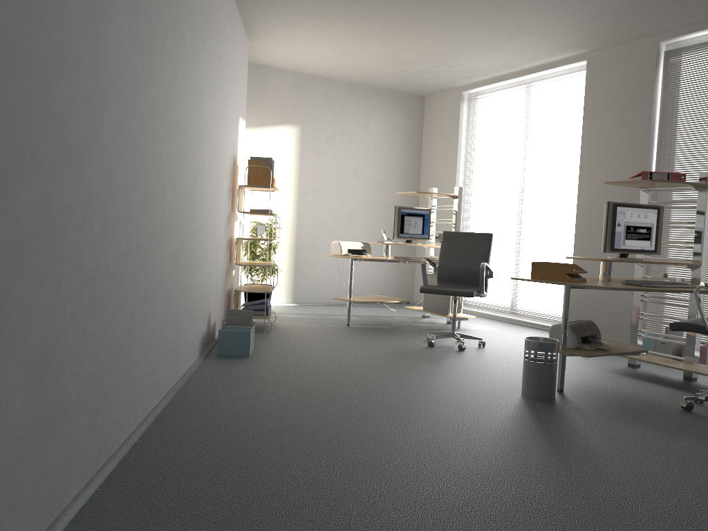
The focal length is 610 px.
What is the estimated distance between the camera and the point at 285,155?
781cm

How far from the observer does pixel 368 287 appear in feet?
28.2

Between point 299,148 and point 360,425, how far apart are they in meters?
5.35

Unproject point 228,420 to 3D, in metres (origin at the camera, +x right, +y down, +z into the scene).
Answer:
(-0.64, 0.79, 3.13)

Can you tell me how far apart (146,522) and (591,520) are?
1.55 m

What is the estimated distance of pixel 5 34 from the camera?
1503 millimetres

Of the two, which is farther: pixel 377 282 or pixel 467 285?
pixel 377 282

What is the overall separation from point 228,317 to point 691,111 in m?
4.51

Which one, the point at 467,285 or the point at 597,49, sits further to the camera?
the point at 597,49

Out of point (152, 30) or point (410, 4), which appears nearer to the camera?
point (152, 30)

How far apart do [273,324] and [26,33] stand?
4.85 metres

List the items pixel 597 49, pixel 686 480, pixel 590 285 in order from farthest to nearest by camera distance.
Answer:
pixel 597 49 > pixel 590 285 > pixel 686 480

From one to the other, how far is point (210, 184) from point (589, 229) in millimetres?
3977

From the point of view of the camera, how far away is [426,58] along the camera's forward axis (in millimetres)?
6928

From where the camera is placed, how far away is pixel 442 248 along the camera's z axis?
5.90 m

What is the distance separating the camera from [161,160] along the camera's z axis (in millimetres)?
3091

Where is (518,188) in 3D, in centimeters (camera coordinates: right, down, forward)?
(201, -94, 749)

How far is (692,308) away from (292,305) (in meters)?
4.76

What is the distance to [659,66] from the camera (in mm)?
5827

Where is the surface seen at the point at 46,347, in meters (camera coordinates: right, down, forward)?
(-0.92, 0.24, 1.83)

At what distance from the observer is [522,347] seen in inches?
225

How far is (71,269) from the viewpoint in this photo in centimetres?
199

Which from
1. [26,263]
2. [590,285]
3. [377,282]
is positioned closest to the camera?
[26,263]
